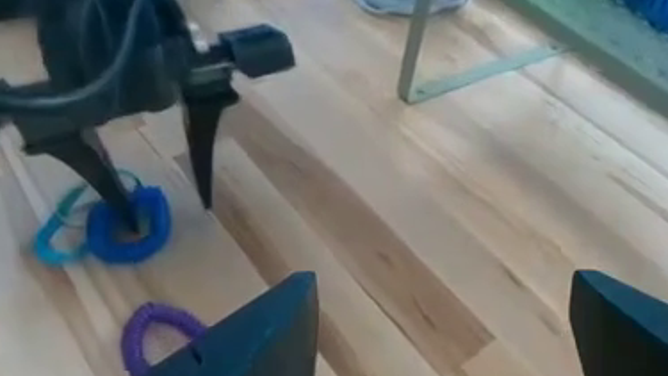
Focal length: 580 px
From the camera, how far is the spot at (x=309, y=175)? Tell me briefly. Roughly 40.8 cm from the viewpoint.
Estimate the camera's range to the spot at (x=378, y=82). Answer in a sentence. I'd estimate 49.4 cm.
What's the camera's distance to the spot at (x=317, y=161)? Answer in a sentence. That's 41.9 cm.
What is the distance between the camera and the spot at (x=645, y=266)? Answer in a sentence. That's 36.9 cm.
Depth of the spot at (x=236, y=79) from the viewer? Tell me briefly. Approximately 47.9 cm.
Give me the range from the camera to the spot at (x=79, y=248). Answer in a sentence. The depth is 35.1 cm.
